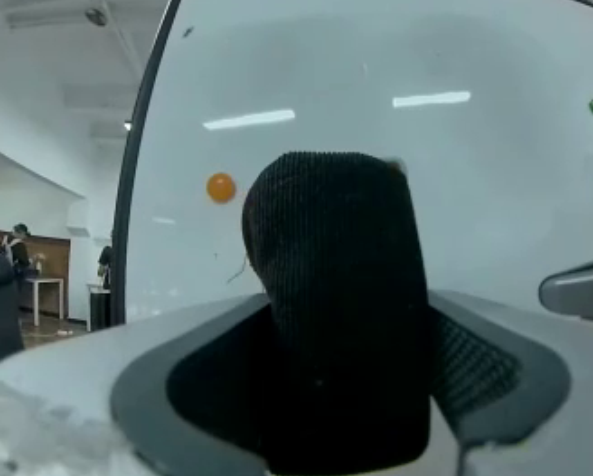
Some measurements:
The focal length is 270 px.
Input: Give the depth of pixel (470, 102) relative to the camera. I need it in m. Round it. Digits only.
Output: 0.28
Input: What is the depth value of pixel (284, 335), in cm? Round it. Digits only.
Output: 10
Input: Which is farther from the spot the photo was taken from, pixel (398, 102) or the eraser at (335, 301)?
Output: pixel (398, 102)
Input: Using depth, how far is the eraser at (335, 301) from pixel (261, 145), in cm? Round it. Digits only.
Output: 24
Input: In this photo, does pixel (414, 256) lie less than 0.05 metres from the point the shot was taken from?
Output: no
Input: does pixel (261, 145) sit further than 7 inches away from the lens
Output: yes
